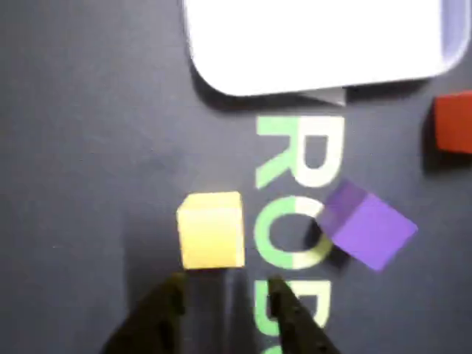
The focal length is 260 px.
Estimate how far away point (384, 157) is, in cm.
14.2
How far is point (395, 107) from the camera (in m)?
0.135
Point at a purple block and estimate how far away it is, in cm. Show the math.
Pixel: (368, 227)
Edge pixels: (344, 252), (382, 200)
Size in pixels = √((382 - 344)² + (252 - 200)²) = 64 px
Physical size ≈ 2.9 cm
Distance from the camera = focal length × physical size / size in pixels = 260 × 2.9 / 64 = 11.8 cm
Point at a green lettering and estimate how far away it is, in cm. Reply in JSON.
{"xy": [299, 159], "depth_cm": 14.1}
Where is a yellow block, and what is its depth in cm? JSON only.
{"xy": [212, 230], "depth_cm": 11.5}
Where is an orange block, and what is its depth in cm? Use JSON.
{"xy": [451, 123], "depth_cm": 12.8}
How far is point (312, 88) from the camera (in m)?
0.115
